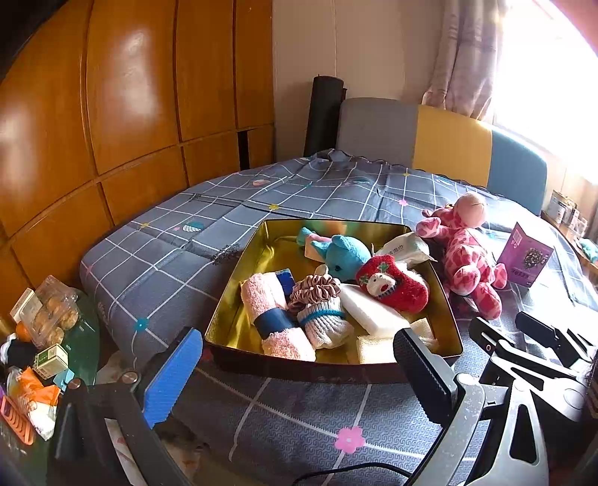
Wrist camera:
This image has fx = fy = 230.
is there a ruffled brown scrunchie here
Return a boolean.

true

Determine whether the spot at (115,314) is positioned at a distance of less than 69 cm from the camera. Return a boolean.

true

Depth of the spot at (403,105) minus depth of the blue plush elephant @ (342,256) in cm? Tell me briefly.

By about 49.1 cm.

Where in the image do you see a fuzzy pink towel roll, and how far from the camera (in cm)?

(275,318), 24.6 cm

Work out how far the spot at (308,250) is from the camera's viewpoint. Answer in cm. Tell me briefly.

37.4 cm, roughly.

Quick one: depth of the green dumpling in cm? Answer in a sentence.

This photo doesn't show any green dumpling.

